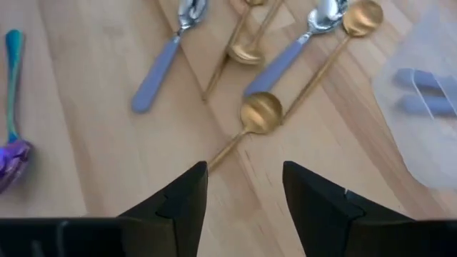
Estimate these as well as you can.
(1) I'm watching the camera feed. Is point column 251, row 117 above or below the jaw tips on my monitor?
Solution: above
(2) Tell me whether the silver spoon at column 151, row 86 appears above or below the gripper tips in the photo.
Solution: above
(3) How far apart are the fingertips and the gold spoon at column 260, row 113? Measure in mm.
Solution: 109
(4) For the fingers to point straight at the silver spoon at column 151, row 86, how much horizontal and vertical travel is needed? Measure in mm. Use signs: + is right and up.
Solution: [-88, +15]
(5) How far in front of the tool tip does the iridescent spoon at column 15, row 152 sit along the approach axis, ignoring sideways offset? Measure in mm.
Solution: 84
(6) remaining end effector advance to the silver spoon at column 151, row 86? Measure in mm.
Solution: 140
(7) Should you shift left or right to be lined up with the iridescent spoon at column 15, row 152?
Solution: left
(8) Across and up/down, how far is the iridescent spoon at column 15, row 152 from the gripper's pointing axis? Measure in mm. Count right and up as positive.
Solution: [-196, -33]
